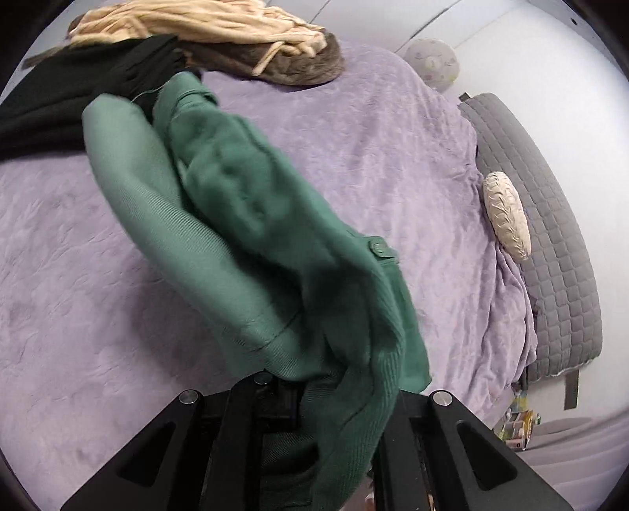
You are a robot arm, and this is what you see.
<question>Depth reading at pixel (436, 83), in centimeters? Reply in plain English.</question>
<answer>The camera is separated from pixel (436, 83) by 134.2cm.</answer>
<question>Estimate the distance that separates pixel (323, 149) and pixel (436, 83). In centimeters, please. Reply in plain English.</question>
<answer>Pixel (436, 83) lies at a distance from pixel (323, 149) of about 180.8cm.</answer>
<question>From this vantage point, how far off is pixel (419, 199), in centimeters? Reply in plain English.</question>
<answer>In camera coordinates, pixel (419, 199) has a depth of 57.5cm.</answer>
